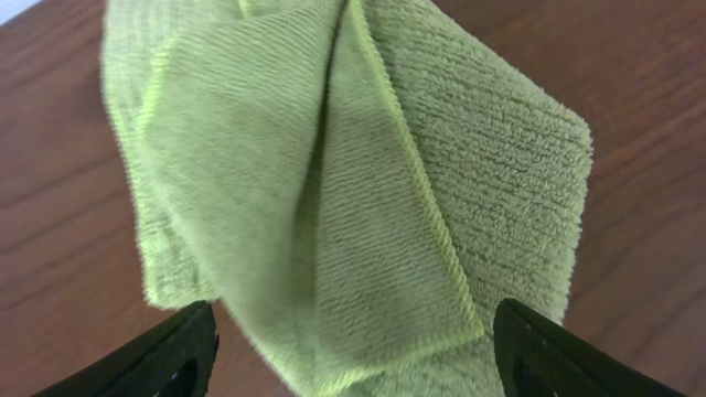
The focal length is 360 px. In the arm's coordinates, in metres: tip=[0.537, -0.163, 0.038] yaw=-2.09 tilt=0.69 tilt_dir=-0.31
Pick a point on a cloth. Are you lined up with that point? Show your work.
Cloth: pixel (356, 164)
Going straight down, the gripper lands at: (362, 320)
Offset right in the image ≈ -0.002 m
Offset up in the image ≈ 0.053 m
Image right, in the arm's axes = (cos(yaw), sin(yaw)) = (cos(-2.09), sin(-2.09)) = (-0.496, -0.868)
Image up, in the arm's axes = (-sin(yaw), cos(yaw)) = (0.868, -0.496)
Move = offset right × image right + offset up × image up = -0.002 × (-0.496, -0.868) + 0.053 × (0.868, -0.496) = (0.047, -0.025) m
Target = tip + move = (0.537, -0.163) + (0.047, -0.025) = (0.584, -0.188) m
Distance to move = √(0.047² + (-0.025)²) = 0.053 m
Lined up (within 0.02 m)? 0.053 ≥ 0.02, so no
